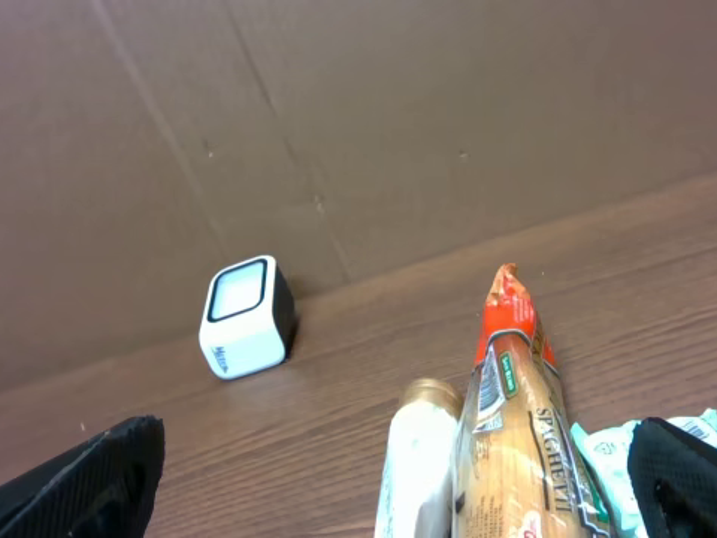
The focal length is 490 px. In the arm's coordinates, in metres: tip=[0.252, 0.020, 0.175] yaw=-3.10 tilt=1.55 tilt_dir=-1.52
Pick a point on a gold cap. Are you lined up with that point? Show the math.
Gold cap: at (433, 390)
Going straight down, the gripper lands: below the image
Error right in the image ≈ -0.028 m
Error up in the image ≈ 0.196 m
Image right, in the arm's axes = (cos(yaw), sin(yaw)) = (cos(-3.10), sin(-3.10)) = (-0.999, -0.042)
Image up, in the arm's axes = (-sin(yaw), cos(yaw)) = (0.042, -0.999)
Move = error right · image right + error up · image up = -0.028 · (-0.999, -0.042) + 0.196 · (0.042, -0.999) = (0.036, -0.195) m
New position = tip + move = (0.252, 0.020) + (0.036, -0.195) = (0.288, -0.175) m
Distance to move = √(0.036² + (-0.195)²) = 0.198 m
Lined up (within 0.02 m)? 0.198 ≥ 0.02, so no
